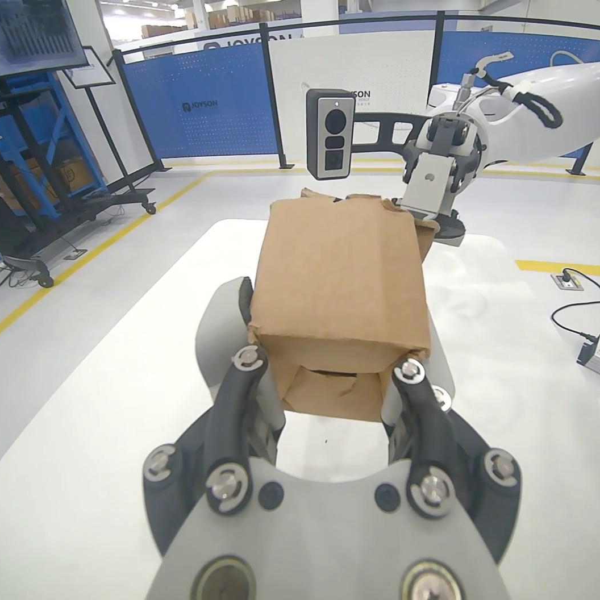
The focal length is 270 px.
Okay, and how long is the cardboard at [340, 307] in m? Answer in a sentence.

Along its longest axis, the cardboard at [340, 307] measures 0.11 m.

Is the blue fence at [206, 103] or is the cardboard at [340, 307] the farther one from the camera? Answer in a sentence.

Of the blue fence at [206, 103] and the cardboard at [340, 307], the one sitting further away is the blue fence.

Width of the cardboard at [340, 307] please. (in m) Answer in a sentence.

To fit around the cardboard at [340, 307], the fingers should spread 0.07 m.

